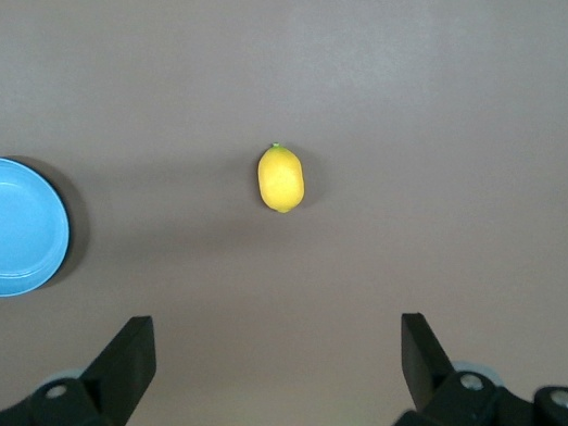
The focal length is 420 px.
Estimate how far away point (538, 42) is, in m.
0.578
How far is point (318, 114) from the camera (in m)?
0.586
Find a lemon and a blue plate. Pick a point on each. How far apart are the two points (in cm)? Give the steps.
Lemon: at (280, 178), depth ≈ 53.3 cm
Blue plate: at (13, 229), depth ≈ 59.1 cm
Difference across the image ≈ 39.0 cm
Depth difference = 59.1 - 53.3 = 5.8 cm
Straight-line distance = √(difference across the image² + depth difference²) = √(39.0² + 5.8²) = 39.4 cm
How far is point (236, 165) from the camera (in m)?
0.594
